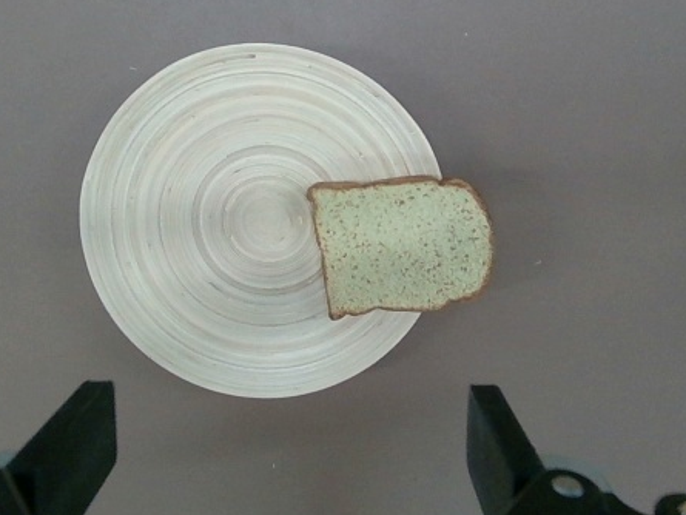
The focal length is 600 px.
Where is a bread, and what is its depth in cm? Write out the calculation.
Position in the image: (407, 244)
Opposite edges: (321, 251), (491, 236)
Apparent size = sqrt((491 - 321)**2 + (251 - 236)**2) = 171 px
True size ~ 13.8 cm
Depth = focal length * true size / apparent size = 600 * 13.8 / 171 = 48.4 cm
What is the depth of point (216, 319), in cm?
52.2
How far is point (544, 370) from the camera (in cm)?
55.1
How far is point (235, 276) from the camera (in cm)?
52.4
